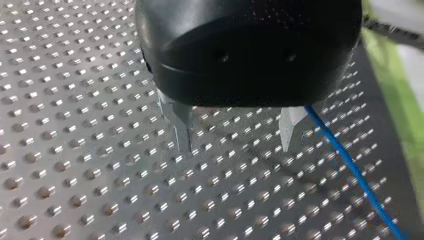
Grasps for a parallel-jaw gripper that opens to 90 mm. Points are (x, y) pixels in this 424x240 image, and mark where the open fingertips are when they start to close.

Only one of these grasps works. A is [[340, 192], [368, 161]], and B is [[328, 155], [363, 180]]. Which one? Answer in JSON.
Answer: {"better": "A", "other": "too_narrow"}

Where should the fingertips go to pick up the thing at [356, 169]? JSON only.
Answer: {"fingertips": [[335, 198], [373, 164]]}

